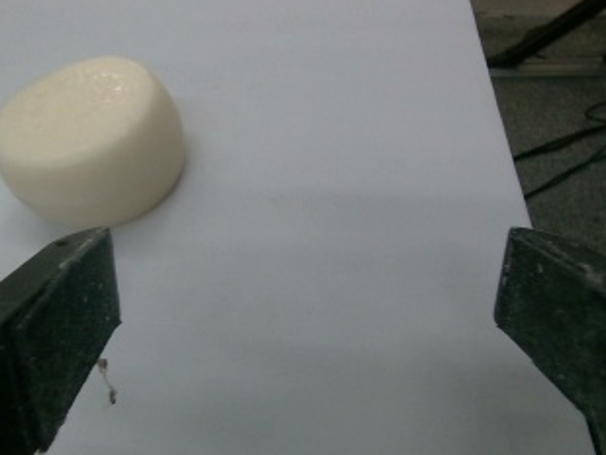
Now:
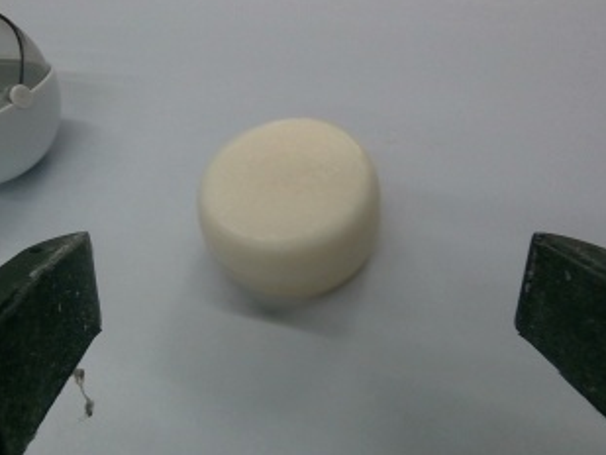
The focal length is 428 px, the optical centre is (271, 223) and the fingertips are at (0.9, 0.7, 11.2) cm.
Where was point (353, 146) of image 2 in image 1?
[140, 70]
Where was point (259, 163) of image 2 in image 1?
[51, 98]
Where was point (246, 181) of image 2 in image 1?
[35, 114]
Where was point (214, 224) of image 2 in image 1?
[1, 155]
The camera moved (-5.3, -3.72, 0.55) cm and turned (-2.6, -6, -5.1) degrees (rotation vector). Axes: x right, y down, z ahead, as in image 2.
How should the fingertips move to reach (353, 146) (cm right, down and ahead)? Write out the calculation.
Same point in image 1: (140, 70)
Lens distortion: small
Corrected for the turn = (140, 70) rotated by (2.6, 6, 5.1) degrees = (200, 43)
Shift in x = 200 - 353 = -153 px
Pixels from centre = 200 - 271 = -71 px
Depth = (focal length × move right - pixels from centre × move ahead) / shift = (428 × (-5.3) - (-71) × 0.55) / (-153) = (-2268.4 - (-39.05)) / (-153) = -2229.35 / (-153) = 14.6 cm
Right of the camera = (x - centre x) × depth / focal length = (353 - 271) × 14.6 / 428 = 2.8 cm
Down from the camera = (y - centre y) × depth / focal length = (146 - 223) × 14.6 / 428 = -2.6 cm
From the fingertips = (right, down, depth) - fingertips = (2.8, -2.6, 14.6) - (0.9, 0.7, 11.2) = (1.9, -3.3, 3.4) cm
Between the fingers? no
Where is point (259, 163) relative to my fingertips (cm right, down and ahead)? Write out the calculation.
Same point in image 1: (51, 98)
Lens distortion: small
Corrected for the turn = (51, 98) rotated by (2.6, 6, 5.1) degrees = (114, 66)
Shift in x = 114 - 259 = -145 px
Pixels from centre = 114 - 271 = -157 px
Depth = (focal length × move right - pixels from centre × move ahead) / shift = (428 × (-5.3) - (-157) × 0.55) / (-145) = (-2268.4 - (-86.35)) / (-145) = -2182.05 / (-145) = 15.0 cm
Right of the camera = (x - centre x) × depth / focal length = (259 - 271) × 15.0 / 428 = -0.4 cm
Down from the camera = (y - centre y) × depth / focal length = (163 - 223) × 15.0 / 428 = -2.1 cm
From the fingertips = (right, down, depth) - fingertips = (-0.4, -2.1, 15.0) - (0.9, 0.7, 11.2) = (-1.3, -2.8, 3.8) cm
Between the fingers? no
